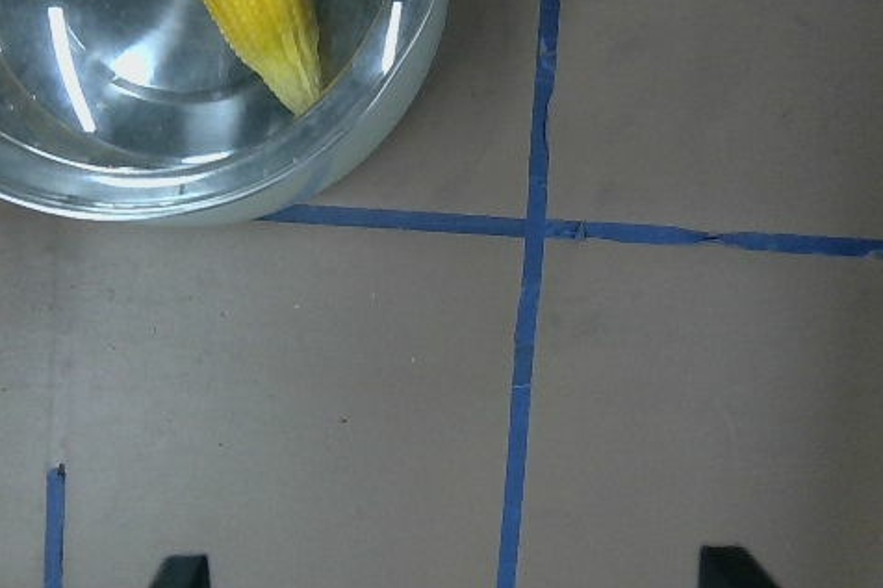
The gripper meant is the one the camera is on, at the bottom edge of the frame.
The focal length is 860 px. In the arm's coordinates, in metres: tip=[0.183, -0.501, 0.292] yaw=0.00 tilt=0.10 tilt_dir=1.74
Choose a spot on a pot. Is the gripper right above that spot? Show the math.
Pot: at (78, 95)
Spot straight below the gripper: (421, 365)
Gap right in the picture ≈ -0.156 m
Gap up in the picture ≈ 0.135 m
Picture right, in the arm's axes = (cos(yaw), sin(yaw)) = (cos(0.00), sin(0.00)) = (1.000, 0.000)
Picture up, in the arm's axes = (-sin(yaw), cos(yaw)) = (0.000, 1.000)
Move = gap right · picture right + gap up · picture up = -0.156 · (1.000, 0.000) + 0.135 · (0.000, 1.000) = (-0.156, 0.135) m
Goal = tip + move = (0.183, -0.501) + (-0.156, 0.135) = (0.027, -0.366) m
Length of the move = √((-0.156)² + 0.135²) = 0.206 m
Lined up (within 0.02 m)? 0.206 ≥ 0.02, so no
